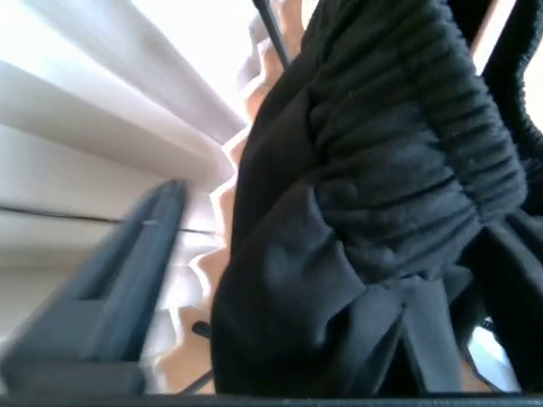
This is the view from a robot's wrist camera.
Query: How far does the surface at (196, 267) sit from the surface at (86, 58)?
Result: 833 mm or so.
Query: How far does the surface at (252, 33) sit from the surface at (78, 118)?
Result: 721 mm or so.
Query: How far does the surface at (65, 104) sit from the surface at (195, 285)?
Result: 809 mm or so.
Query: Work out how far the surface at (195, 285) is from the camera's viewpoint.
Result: 1303 mm or so.
